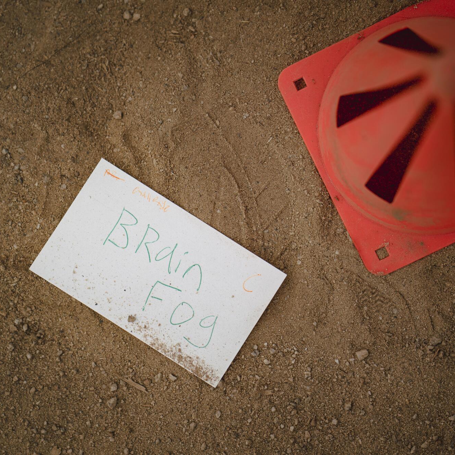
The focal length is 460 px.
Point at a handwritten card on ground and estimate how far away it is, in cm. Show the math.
Pixel: (159, 272)
Edges: (64, 215), (251, 329)
Size in the image = √((251 - 64)² + (329 - 215)²) = 219 px
True size ≈ 13.6 cm
Depth = focal length × true size / size in the image = 460 × 13.6 / 219 = 28.6 cm
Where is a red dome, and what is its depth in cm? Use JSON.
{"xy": [428, 125], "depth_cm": 21.1}
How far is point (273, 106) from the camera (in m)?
0.277
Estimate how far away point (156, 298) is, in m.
0.288
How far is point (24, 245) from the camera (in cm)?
28.7
